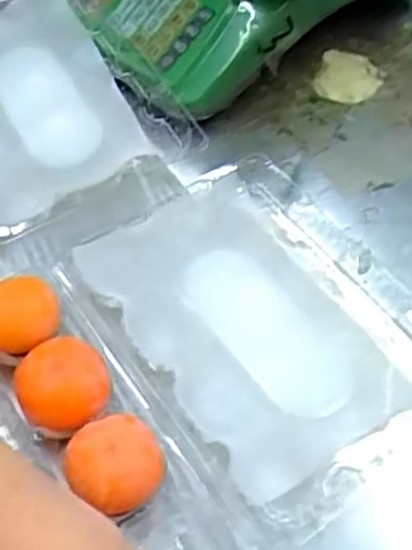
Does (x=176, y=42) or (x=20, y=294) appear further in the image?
(x=176, y=42)

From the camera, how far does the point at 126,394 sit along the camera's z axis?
1.424 feet

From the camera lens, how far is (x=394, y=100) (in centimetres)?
61.2

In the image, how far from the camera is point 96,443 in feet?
1.256

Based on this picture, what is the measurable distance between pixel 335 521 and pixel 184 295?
15.8 cm

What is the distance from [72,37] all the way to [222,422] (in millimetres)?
347

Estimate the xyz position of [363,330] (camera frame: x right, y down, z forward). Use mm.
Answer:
(100, 35, 482)

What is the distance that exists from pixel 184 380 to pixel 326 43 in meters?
0.347

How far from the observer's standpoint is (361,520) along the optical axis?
16.15 inches

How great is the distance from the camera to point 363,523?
1.343 ft

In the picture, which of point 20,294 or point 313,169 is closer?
point 20,294

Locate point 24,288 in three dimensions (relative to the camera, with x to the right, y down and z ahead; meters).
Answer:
(-0.110, 0.009, 0.443)

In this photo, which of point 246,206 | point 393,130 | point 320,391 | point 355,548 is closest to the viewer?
point 355,548

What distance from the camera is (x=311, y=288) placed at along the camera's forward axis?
497 millimetres

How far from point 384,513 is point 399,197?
23.5 centimetres

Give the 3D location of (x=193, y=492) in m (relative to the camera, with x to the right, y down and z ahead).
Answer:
(-0.007, 0.117, 0.413)

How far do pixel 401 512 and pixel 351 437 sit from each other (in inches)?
1.83

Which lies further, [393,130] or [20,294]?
[393,130]

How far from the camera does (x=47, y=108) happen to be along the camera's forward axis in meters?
0.557

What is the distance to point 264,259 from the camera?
0.502m

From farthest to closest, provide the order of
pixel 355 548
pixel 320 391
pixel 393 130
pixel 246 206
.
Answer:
pixel 393 130 > pixel 246 206 > pixel 320 391 > pixel 355 548

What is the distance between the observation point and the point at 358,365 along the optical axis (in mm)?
469

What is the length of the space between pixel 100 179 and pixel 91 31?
15.1 centimetres
